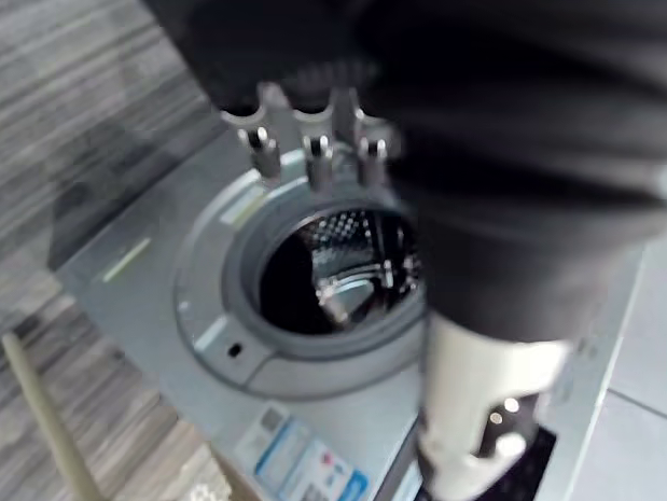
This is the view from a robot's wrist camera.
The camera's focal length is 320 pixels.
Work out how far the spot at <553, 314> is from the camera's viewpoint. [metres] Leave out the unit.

0.057

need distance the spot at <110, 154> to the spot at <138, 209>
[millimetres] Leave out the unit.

106

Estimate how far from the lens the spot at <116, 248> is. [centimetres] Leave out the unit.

57.5

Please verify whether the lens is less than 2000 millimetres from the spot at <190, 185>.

yes

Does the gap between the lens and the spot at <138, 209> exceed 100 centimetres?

no

